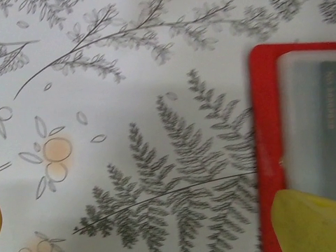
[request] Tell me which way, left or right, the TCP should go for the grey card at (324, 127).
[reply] Right.
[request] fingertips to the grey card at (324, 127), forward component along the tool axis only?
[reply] Approx. 33 mm.
